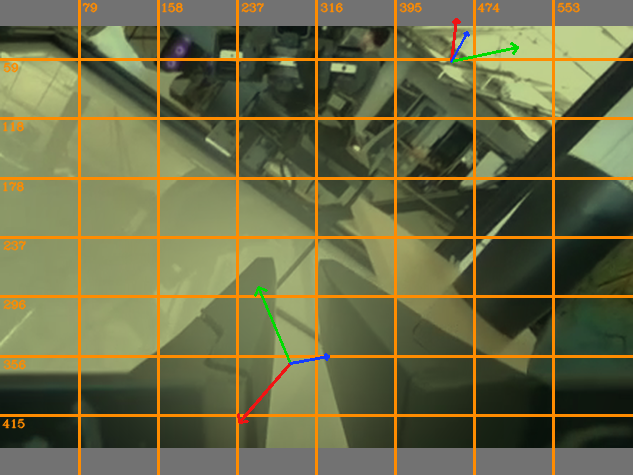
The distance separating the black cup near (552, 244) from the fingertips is 310 mm.
